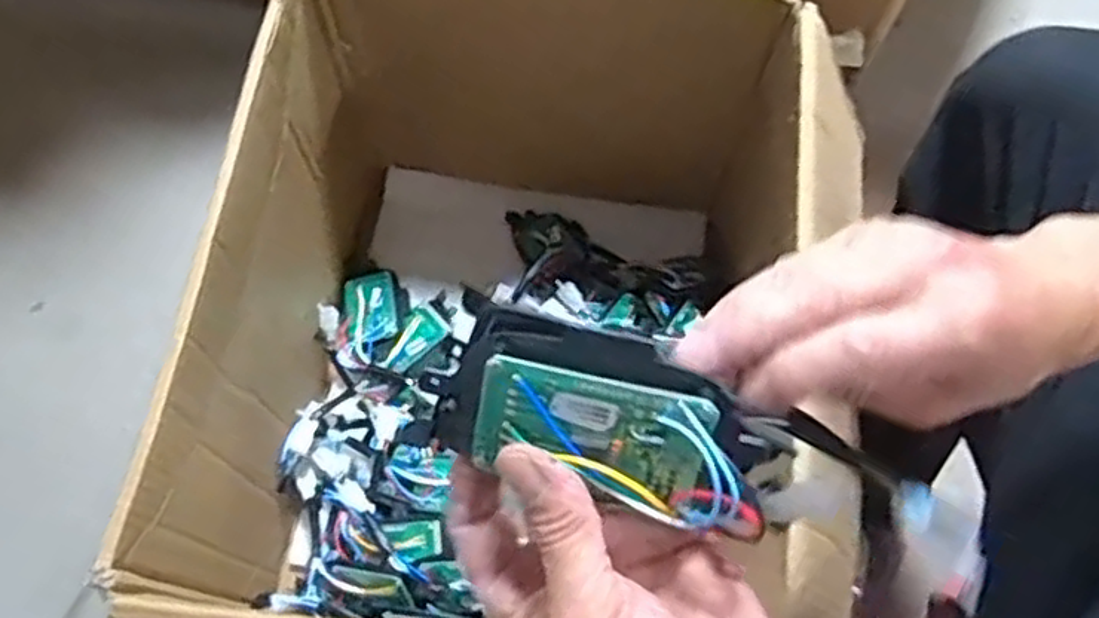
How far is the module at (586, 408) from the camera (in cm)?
29.9
